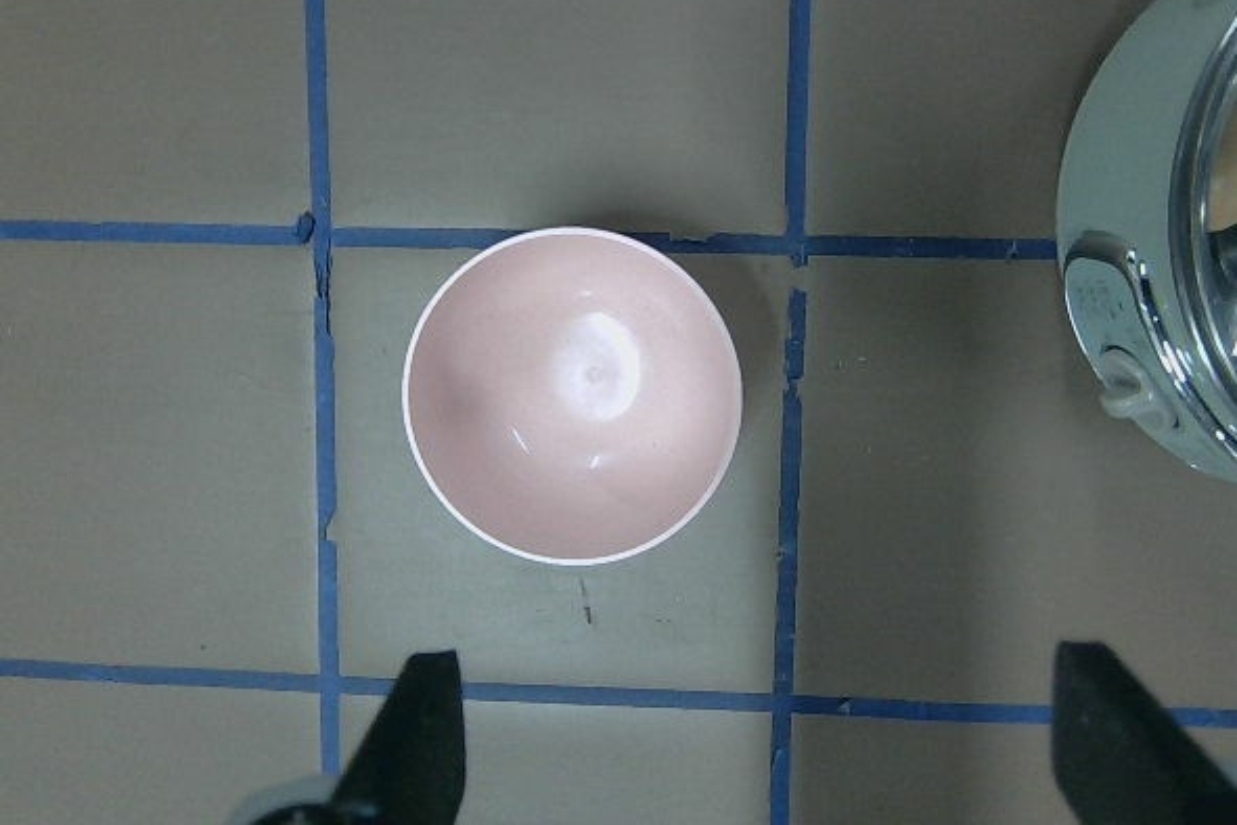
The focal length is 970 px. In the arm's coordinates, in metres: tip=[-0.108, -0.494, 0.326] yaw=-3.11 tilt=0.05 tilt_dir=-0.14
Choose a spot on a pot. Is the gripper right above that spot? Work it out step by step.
Pot: at (1198, 206)
Going straight down, the gripper lands at: (737, 403)
Error right in the picture ≈ 0.165 m
Error up in the picture ≈ 0.081 m
Picture right, in the arm's axes = (cos(yaw), sin(yaw)) = (cos(-3.11), sin(-3.11)) = (-1.000, -0.032)
Picture up, in the arm's axes = (-sin(yaw), cos(yaw)) = (0.032, -1.000)
Move = error right × picture right + error up × picture up = 0.165 × (-1.000, -0.032) + 0.081 × (0.032, -1.000) = (-0.162, -0.086) m
Goal = tip + move = (-0.108, -0.494) + (-0.162, -0.086) = (-0.270, -0.580) m
Distance to move = √((-0.162)² + (-0.086)²) = 0.183 m
Lined up (within 0.02 m)? 0.183 ≥ 0.02, so no
